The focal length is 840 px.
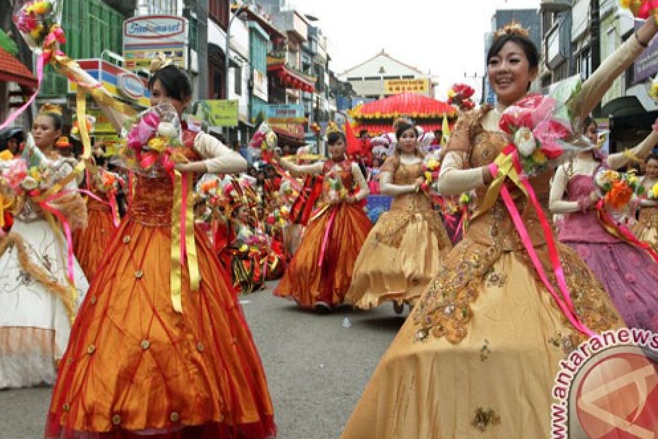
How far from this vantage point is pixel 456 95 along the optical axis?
672cm

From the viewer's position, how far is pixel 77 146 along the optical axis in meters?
19.4

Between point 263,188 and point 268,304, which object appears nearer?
point 268,304

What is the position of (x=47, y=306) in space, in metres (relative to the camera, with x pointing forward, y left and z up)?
(6.04, 2.05, -0.63)

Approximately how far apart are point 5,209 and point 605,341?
27.2 ft

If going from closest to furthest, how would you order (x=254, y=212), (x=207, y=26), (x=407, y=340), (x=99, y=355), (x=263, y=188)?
1. (x=407, y=340)
2. (x=99, y=355)
3. (x=254, y=212)
4. (x=263, y=188)
5. (x=207, y=26)

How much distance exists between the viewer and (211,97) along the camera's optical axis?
3661 cm

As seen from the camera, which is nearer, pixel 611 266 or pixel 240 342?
pixel 240 342

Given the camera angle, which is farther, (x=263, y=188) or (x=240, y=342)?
(x=263, y=188)

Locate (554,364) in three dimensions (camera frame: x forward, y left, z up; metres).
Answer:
(3.09, -0.82, -0.53)

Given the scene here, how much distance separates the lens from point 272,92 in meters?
54.9

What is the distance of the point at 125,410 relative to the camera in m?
3.90

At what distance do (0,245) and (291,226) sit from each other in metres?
7.94

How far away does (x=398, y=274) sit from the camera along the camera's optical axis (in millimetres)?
8057

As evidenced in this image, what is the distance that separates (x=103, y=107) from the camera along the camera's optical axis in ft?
15.1

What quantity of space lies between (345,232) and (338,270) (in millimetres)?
460

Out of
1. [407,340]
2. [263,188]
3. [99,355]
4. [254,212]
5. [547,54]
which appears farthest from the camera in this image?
[547,54]

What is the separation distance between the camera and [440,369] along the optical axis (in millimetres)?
3154

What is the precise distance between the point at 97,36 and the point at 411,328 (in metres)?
20.2

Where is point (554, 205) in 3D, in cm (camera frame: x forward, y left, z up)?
(645, -173, 10)

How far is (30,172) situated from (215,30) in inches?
1277

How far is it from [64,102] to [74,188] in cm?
1304

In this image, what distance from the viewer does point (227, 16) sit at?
4039 centimetres
